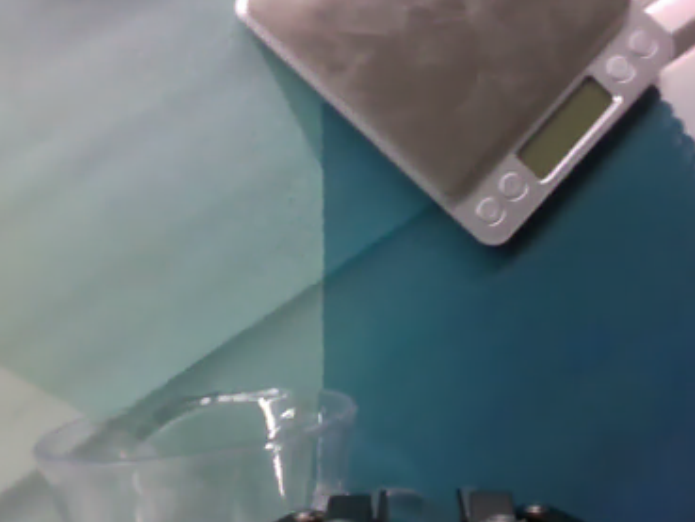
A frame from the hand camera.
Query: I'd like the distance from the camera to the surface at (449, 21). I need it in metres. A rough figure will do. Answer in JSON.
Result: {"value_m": 0.30}
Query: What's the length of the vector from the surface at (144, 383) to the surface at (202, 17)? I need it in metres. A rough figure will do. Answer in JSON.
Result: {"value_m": 0.13}
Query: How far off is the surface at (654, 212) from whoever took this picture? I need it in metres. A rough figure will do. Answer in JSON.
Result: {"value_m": 0.31}
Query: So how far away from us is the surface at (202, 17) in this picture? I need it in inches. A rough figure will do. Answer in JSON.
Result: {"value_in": 12}
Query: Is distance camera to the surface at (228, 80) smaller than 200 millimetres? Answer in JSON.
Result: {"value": false}
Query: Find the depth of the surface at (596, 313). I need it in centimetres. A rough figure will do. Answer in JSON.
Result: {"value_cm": 31}
